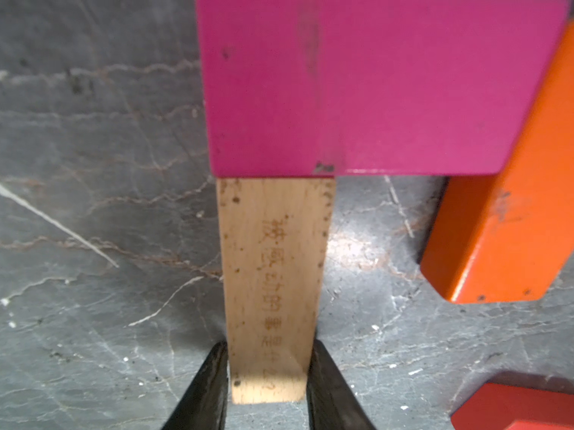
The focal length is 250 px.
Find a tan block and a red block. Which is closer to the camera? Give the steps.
Tan block: pixel (272, 275), depth ≈ 6.1 cm
Red block: pixel (532, 425), depth ≈ 10.4 cm
Comparison: 6.1 < 10.4
Answer: tan block
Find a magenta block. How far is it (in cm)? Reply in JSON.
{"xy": [356, 86], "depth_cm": 4.4}
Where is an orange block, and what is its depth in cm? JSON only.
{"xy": [517, 188], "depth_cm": 5.4}
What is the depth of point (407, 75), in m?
0.043
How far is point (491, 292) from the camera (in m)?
0.068
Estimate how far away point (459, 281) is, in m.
0.066
